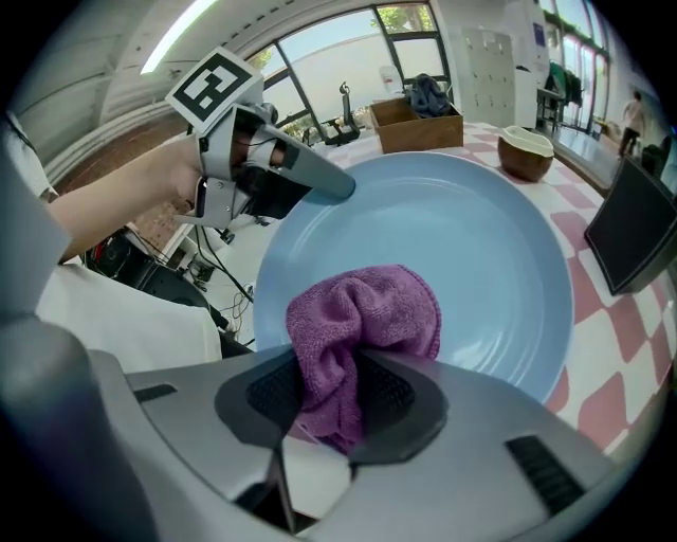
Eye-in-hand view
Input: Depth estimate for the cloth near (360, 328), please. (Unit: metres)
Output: 0.094 m
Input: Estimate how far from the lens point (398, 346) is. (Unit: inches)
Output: 3.7 in
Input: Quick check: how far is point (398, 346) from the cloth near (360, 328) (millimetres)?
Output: 29 mm
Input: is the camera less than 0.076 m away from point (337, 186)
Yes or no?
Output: no
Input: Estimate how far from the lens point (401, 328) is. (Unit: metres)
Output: 0.093 m
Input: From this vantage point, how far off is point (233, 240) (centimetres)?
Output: 237.5 cm
